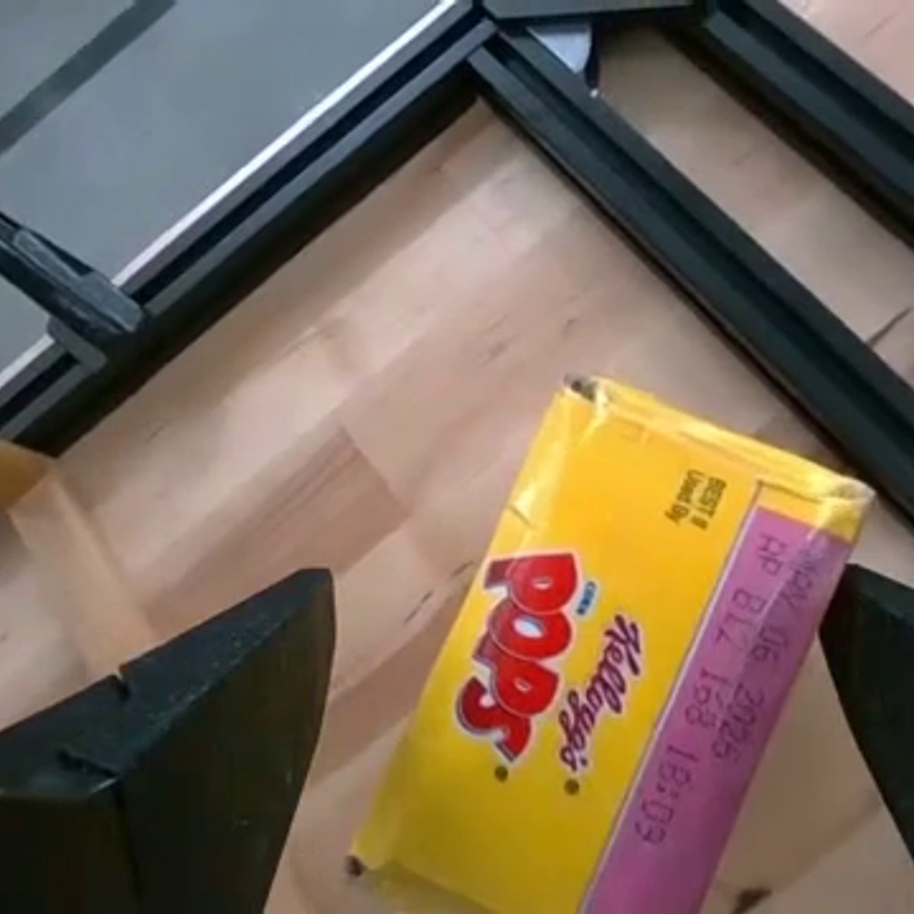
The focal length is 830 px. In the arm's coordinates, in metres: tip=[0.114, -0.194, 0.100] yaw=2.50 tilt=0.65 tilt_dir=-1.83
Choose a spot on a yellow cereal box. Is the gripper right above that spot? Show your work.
Yellow cereal box: pixel (575, 762)
Spot straight below the gripper: (585, 597)
Gap right in the image ≈ -0.002 m
Gap up in the image ≈ -0.021 m
Image right, in the arm's axes = (cos(yaw), sin(yaw)) = (cos(2.50), sin(2.50)) = (-0.801, 0.598)
Image up, in the arm's axes = (-sin(yaw), cos(yaw)) = (-0.598, -0.801)
Move = gap right * image right + gap up * image up = -0.002 * (-0.801, 0.598) + (-0.021) * (-0.598, -0.801) = (0.014, 0.016) m
Target = tip + move = (0.114, -0.194) + (0.014, 0.016) = (0.128, -0.178) m
Distance to move = sqrt(0.014^2 + 0.016^2) = 0.021 m
Lined up (within 0.02 m)? 0.021 >= 0.02, so no
